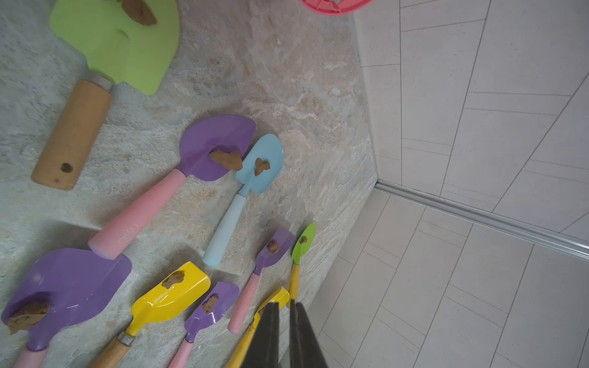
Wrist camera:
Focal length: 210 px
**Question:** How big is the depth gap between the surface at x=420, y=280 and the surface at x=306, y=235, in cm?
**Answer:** 14.6

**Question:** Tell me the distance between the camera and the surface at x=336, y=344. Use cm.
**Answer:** 65.9

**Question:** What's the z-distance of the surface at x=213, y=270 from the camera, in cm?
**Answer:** 32.7

